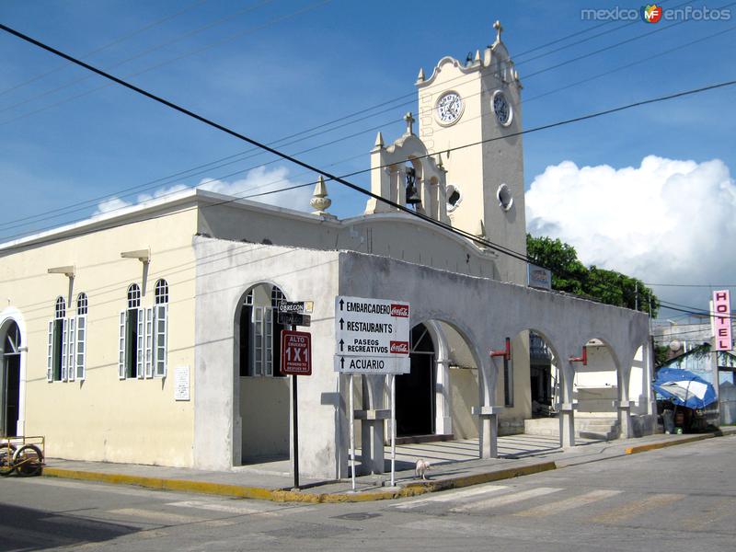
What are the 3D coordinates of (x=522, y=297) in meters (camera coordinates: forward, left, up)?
(21.78, -4.09, -0.57)

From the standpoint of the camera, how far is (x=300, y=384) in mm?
16078

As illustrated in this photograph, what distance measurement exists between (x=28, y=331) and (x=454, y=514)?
54.9 feet

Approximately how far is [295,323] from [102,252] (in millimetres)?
9196

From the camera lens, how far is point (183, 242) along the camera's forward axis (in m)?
19.1

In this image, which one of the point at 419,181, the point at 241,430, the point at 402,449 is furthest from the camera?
the point at 419,181

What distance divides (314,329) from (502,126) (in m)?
19.3

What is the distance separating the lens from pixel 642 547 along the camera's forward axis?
29.9 ft

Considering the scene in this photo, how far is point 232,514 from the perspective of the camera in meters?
12.4

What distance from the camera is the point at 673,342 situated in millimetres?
42625

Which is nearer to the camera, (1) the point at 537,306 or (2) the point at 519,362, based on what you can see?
(1) the point at 537,306

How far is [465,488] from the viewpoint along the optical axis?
49.9ft

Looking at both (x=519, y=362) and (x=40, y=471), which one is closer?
(x=40, y=471)

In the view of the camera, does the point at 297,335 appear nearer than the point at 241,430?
Yes

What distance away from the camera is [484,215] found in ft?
101

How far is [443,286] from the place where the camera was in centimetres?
1844

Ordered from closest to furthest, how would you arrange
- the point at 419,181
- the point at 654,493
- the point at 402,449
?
the point at 654,493
the point at 402,449
the point at 419,181

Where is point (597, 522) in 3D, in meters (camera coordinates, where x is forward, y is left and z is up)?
(10.93, -3.05, -3.27)

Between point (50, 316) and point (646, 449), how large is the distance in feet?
56.9

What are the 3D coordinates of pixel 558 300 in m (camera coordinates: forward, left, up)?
(23.62, -5.49, -0.70)

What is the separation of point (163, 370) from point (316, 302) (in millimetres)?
5270

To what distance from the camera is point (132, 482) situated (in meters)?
17.0

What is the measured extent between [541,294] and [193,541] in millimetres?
14589
